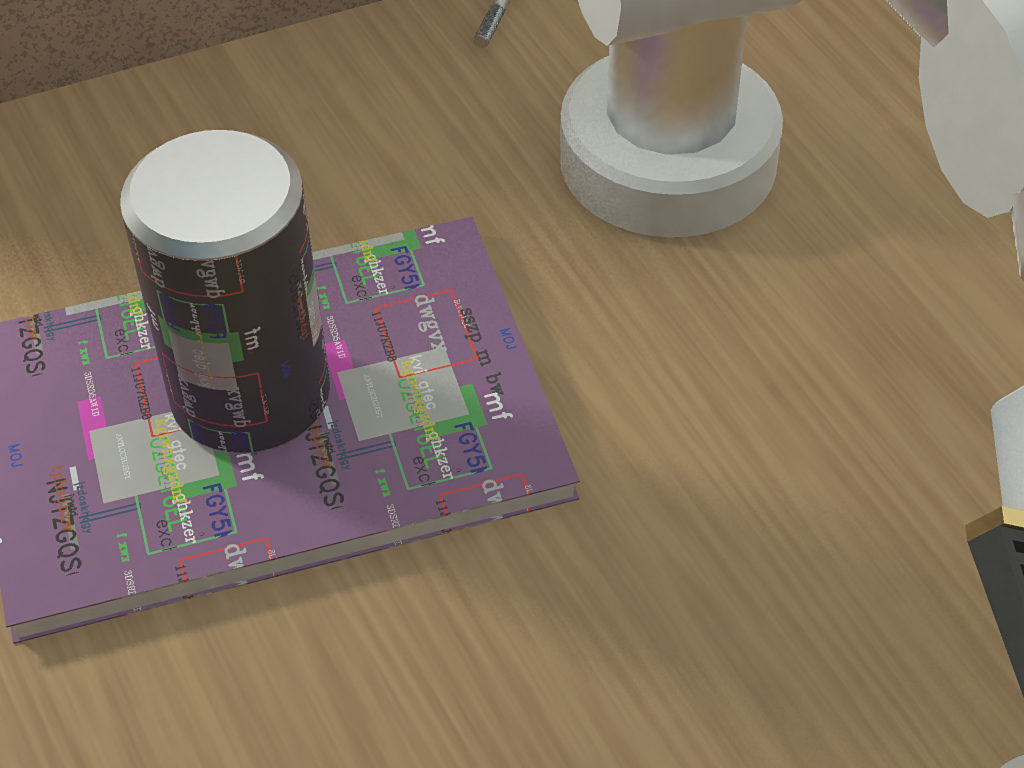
### Next, the distance between the book @ (340, 490) and the can @ (229, 288). [mm]
108 millimetres

### distance from camera to the bolt @ (490, 22)? [mm]
908 millimetres

### What's the camera's distance to the can @ (229, 288)? [mm]
655 millimetres

### If I'm looking through this camera, how far away is the book @ (340, 490)? [mm]
722 millimetres

### Which is further into the scene, the spot at pixel (1018, 417) or the spot at pixel (427, 387)?
the spot at pixel (427, 387)

### The spot at pixel (378, 441) vs the spot at pixel (572, 24): is the first one nearer the camera?
yes

### depth from camera for the spot at pixel (507, 397)
[mm]
751 millimetres

